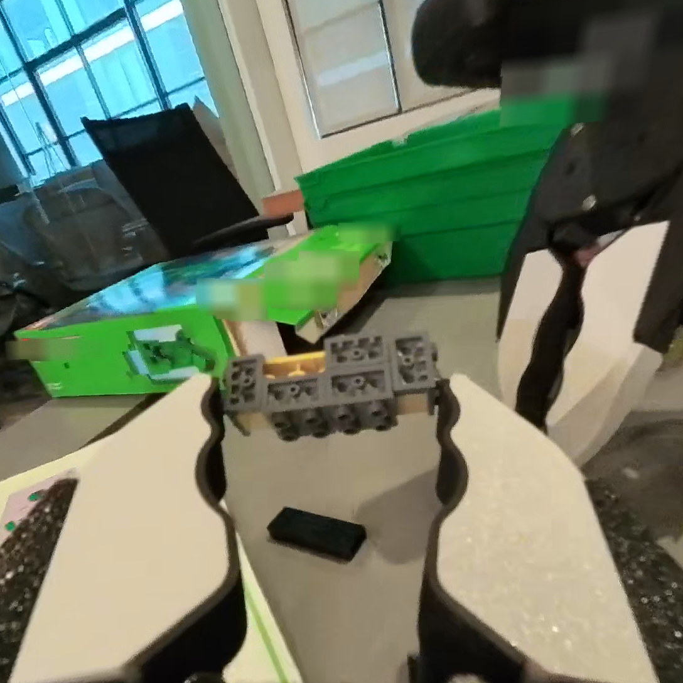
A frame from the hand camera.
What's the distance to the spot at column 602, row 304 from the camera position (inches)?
7.3 inches

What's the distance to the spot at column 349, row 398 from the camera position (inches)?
4.7 inches

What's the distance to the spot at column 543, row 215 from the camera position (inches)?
9.0 inches

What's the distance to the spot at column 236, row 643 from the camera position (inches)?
2.8 inches

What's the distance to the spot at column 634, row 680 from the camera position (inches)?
2.2 inches

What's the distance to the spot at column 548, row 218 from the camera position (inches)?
8.9 inches

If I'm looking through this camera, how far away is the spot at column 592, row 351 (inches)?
7.2 inches

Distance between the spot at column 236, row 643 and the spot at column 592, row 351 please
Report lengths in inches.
6.2 inches

